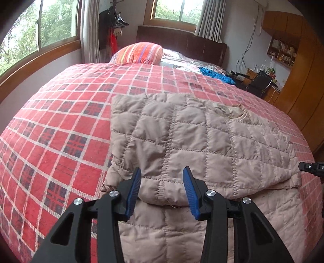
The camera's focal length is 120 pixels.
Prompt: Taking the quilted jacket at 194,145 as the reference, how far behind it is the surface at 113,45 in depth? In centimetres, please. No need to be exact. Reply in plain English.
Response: The surface at 113,45 is farther by 130 centimetres.

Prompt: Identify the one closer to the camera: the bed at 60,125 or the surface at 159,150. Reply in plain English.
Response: The surface at 159,150 sits closer.

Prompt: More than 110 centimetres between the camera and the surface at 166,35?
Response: Yes

